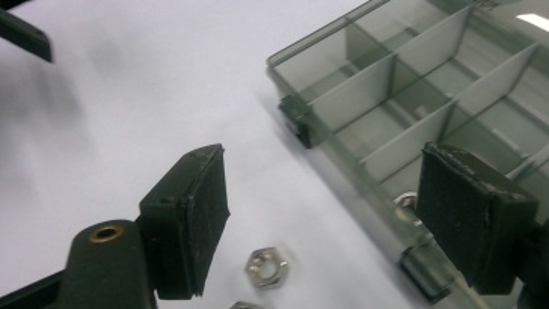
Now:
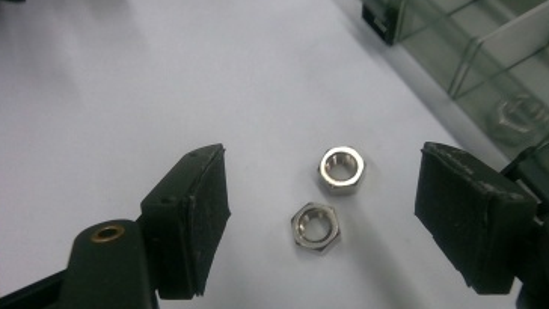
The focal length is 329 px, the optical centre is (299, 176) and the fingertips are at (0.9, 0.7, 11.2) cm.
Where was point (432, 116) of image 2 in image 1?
[345, 211]
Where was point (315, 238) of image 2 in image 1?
out of view
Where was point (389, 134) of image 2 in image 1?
[310, 229]
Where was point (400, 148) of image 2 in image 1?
[319, 241]
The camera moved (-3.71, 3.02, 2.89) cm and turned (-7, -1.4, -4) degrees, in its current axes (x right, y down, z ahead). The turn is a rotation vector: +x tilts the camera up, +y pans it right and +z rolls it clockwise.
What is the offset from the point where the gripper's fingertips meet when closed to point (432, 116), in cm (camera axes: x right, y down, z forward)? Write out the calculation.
In image 1: (345, 211)
Lens distortion: small
Corrected for the turn = (345, 211) rotated by (7, 1.4, 4) degrees = (352, 174)
Parallax in x = 352 - 432 = -80 px
Pixels from centre = 352 - 299 = 53 px
Depth = (focal length * move right - pixels from centre * move ahead) / parallax = (329 * (-3.71) - 53 * 2.89) / (-80) = (-1220.59 - 153.17) / (-80) = -1373.76 / (-80) = 17.2 cm
Right of the camera = (x - centre x) * depth / focal length = (432 - 299) * 17.2 / 329 = 7.0 cm
Down from the camera = (y - centre y) * depth / focal length = (116 - 176) * 17.2 / 329 = -3.1 cm
From the fingertips = (right, down, depth) - fingertips = (7.0, -3.1, 17.2) - (0.9, 0.7, 11.2) = (6.1, -3.8, 6.0) cm
Is that point where the fingertips would close? no
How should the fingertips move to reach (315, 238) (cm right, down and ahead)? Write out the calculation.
In image 1: out of view, so can't triangulate
Depth ≈ 15.6 cm
Right of the camera = (x - centre x) * depth / focal length = (315 - 299) * 15.6 / 329 = 0.8 cm
Down from the camera = (y - centre y) * depth / focal length = (238 - 176) * 15.6 / 329 = 2.9 cm
From the fingertips = (right, down, depth) - fingertips = (0.8, 2.9, 15.6) - (0.9, 0.7, 11.2) = (-0.1, 2.2, 4.4) cm
Is that point where the fingertips would close? no
